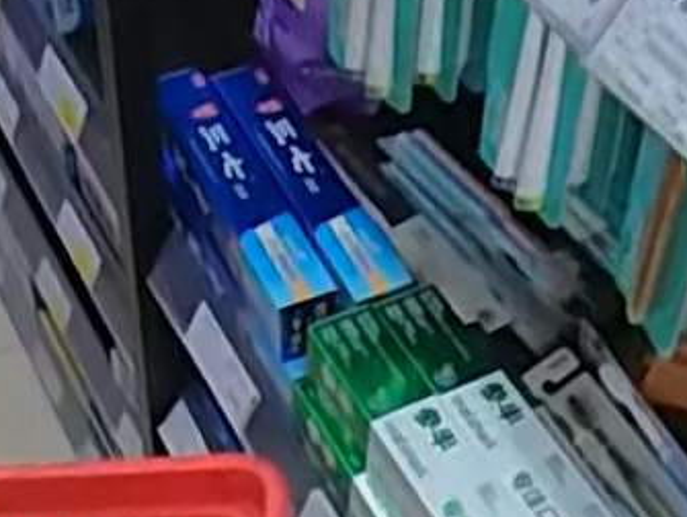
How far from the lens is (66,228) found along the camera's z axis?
1339 mm

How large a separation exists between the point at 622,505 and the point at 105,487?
0.342 meters

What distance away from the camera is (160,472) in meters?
0.605

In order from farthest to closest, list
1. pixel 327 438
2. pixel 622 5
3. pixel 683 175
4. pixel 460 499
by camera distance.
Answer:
1. pixel 327 438
2. pixel 460 499
3. pixel 683 175
4. pixel 622 5

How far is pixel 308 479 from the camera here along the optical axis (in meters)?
0.856

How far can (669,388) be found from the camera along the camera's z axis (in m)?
0.874

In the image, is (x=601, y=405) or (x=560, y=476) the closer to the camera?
(x=560, y=476)

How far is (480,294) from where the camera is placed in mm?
965

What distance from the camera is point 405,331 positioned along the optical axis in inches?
31.66

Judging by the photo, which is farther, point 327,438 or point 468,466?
point 327,438

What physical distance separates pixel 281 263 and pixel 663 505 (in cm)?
27.6

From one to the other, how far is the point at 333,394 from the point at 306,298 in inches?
2.54

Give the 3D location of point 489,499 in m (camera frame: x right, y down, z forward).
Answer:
(0.079, 0.131, 0.728)

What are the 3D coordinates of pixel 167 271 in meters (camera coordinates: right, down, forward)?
(-0.128, 0.010, 0.972)

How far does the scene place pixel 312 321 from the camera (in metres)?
0.812

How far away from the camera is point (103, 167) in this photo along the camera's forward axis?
1093 millimetres

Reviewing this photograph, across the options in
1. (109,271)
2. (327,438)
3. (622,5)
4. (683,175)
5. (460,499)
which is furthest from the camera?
(109,271)

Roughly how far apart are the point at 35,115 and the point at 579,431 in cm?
67.6

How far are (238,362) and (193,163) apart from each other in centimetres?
14.1

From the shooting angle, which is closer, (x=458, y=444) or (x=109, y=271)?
(x=458, y=444)

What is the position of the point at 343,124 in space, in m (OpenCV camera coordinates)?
(0.000, -0.106, 1.071)

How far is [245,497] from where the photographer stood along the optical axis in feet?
1.993

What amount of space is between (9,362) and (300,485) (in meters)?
1.059
